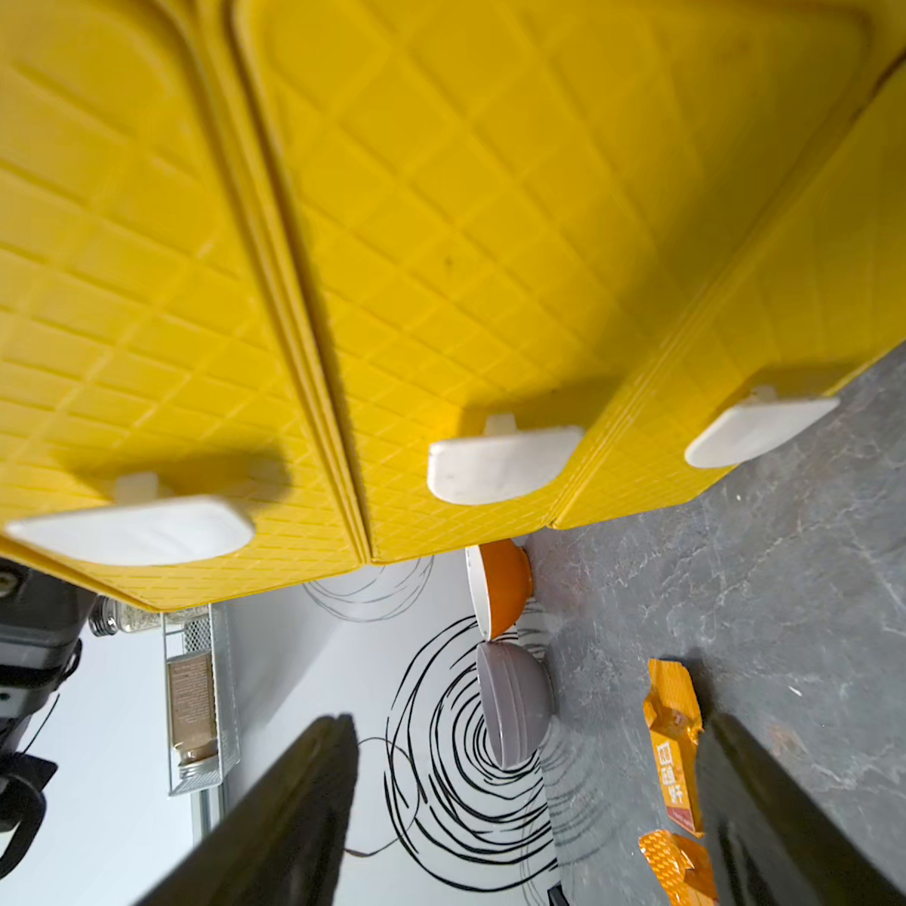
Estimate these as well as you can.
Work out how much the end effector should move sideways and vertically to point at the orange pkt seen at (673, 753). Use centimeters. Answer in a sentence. Shift it 7.5 centimeters to the right and 15.7 centimeters down.
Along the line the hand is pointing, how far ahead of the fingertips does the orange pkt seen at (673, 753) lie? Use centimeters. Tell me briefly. 10.5 centimeters forward.
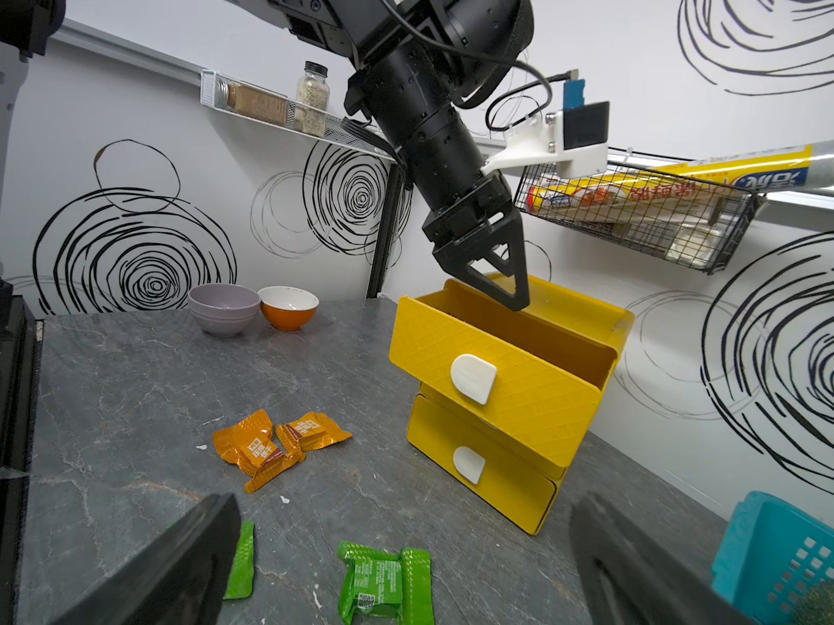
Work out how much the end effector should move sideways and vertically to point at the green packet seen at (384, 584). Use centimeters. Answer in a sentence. Shift it 1.8 centimeters to the left and 23.5 centimeters down.
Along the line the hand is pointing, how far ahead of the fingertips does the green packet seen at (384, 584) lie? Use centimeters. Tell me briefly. 10.5 centimeters forward.
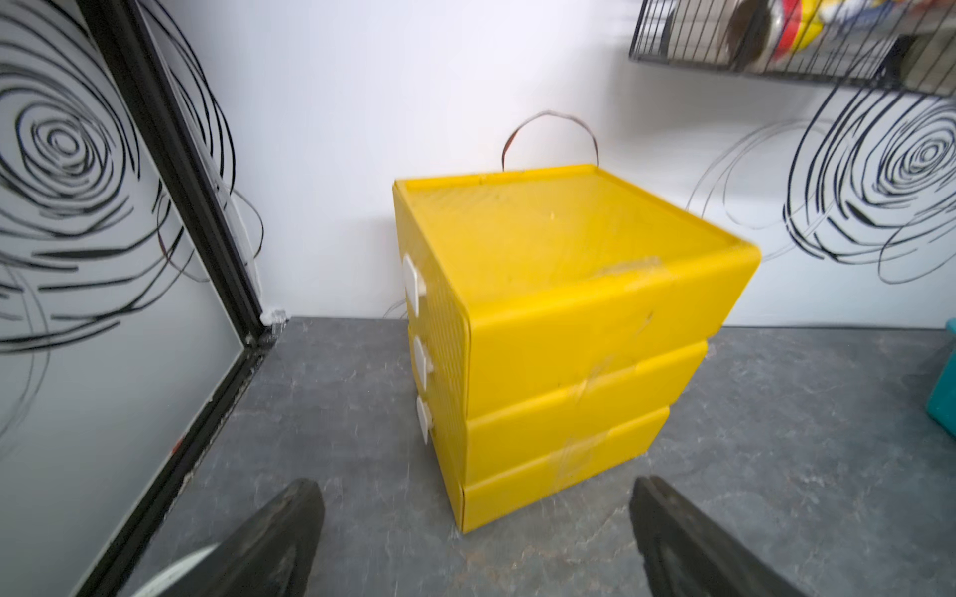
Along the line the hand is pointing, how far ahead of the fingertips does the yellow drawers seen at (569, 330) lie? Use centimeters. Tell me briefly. 9.1 centimeters forward.
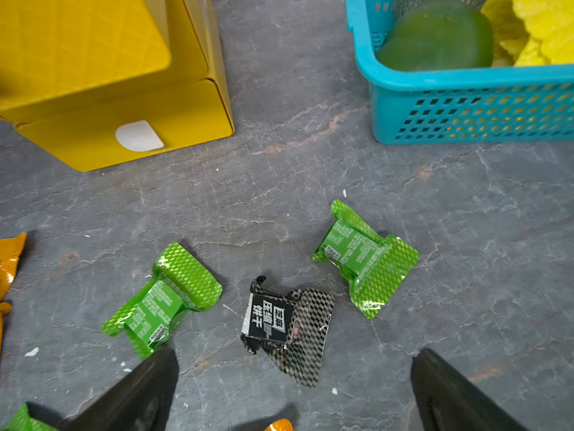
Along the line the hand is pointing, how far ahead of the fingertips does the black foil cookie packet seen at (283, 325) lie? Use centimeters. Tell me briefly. 8.1 centimeters forward.
